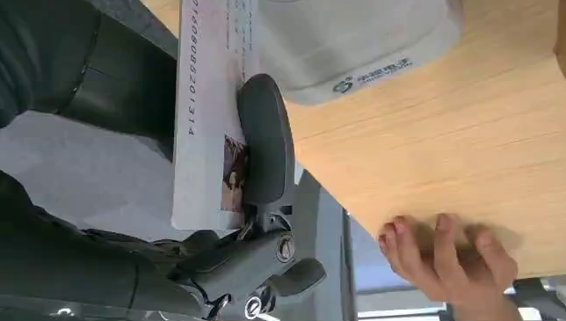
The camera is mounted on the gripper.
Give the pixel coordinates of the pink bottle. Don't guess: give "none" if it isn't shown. none
